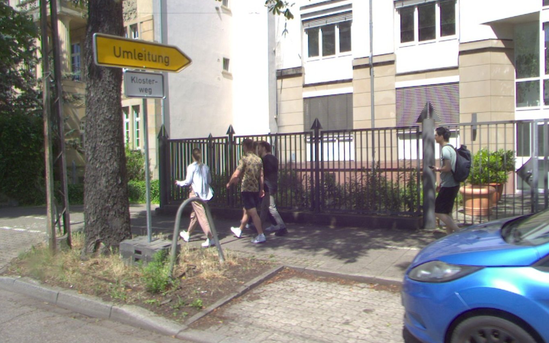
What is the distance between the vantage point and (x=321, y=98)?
1531 cm

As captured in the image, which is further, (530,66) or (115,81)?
(530,66)

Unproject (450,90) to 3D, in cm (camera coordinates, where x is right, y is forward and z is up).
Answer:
(582, 1257, 258)

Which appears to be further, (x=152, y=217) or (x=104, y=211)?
(x=152, y=217)

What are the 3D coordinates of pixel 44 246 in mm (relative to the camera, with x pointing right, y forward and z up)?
(-4013, 7523, -1271)

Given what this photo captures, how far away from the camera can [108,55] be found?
16.3 feet

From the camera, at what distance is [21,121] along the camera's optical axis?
15.5 meters

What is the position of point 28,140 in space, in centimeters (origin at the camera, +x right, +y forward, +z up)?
(-875, 1528, 106)

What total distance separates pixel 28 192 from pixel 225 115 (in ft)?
38.0

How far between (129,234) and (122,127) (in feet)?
5.02

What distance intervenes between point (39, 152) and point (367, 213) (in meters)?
12.9

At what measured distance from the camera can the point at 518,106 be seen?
12.5m

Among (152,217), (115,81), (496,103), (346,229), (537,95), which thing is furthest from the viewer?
(537,95)

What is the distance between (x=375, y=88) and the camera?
45.8ft

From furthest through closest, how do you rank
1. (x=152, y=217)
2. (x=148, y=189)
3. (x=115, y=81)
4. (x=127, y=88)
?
(x=148, y=189) > (x=152, y=217) > (x=115, y=81) > (x=127, y=88)

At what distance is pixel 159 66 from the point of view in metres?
5.52

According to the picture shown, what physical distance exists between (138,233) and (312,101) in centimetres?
904

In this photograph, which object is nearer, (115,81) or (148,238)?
(115,81)

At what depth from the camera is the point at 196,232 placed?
25.1 ft

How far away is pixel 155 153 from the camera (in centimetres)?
2070

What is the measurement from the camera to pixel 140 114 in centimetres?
2141

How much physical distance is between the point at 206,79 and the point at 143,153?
17.9 feet

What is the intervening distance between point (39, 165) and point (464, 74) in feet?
50.3
